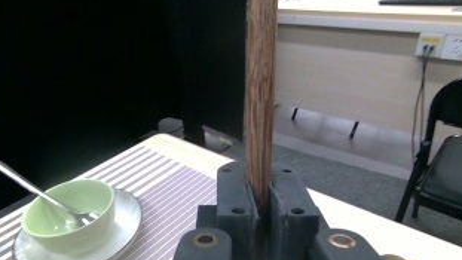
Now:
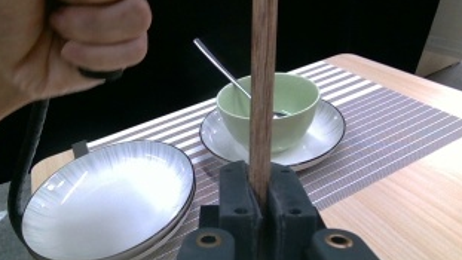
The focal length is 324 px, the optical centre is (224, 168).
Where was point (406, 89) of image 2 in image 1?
[204, 166]
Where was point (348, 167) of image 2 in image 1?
[151, 248]
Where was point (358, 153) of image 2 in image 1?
[161, 233]
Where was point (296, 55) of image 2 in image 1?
[145, 114]
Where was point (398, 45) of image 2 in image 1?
[226, 99]
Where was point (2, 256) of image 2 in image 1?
out of view
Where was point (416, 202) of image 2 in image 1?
out of view
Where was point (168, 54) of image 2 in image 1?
[5, 133]
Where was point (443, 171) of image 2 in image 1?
hidden
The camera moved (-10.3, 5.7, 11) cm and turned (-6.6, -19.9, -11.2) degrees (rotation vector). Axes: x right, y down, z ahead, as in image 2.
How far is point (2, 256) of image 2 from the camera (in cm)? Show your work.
Same point in image 1: out of view, so can't triangulate
Depth by eye: about 121.4 cm
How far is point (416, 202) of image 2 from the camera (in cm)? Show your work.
Same point in image 1: out of view, so can't triangulate
Depth by eye: about 31.9 cm
